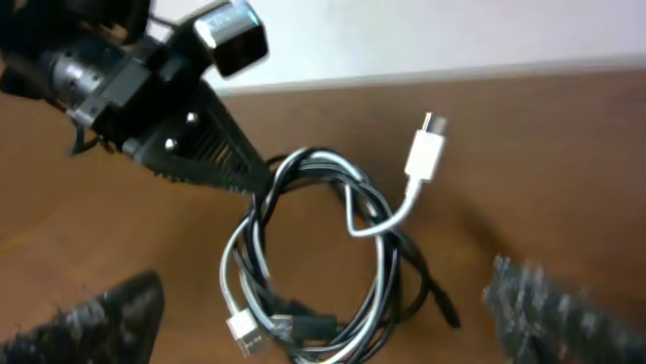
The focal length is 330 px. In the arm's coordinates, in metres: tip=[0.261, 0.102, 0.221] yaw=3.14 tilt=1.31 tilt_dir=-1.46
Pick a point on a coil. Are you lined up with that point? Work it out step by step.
Coil: at (314, 252)
Where the gripper would land, going straight down: below the picture
Offset right in the picture: about -0.102 m
Offset up in the picture: about 0.197 m
Picture right, in the arm's axes = (cos(yaw), sin(yaw)) = (cos(3.14), sin(3.14)) = (-1.000, 0.002)
Picture up, in the arm's axes = (-sin(yaw), cos(yaw)) = (-0.002, -1.000)
Move = offset right * picture right + offset up * picture up = -0.102 * (-1.000, 0.002) + 0.197 * (-0.002, -1.000) = (0.102, -0.197) m
Target = tip + move = (0.261, 0.102) + (0.102, -0.197) = (0.363, -0.095) m
Length of the move = sqrt(0.102^2 + (-0.197)^2) = 0.222 m
Lined up (within 0.02 m)? 0.222 >= 0.02, so no
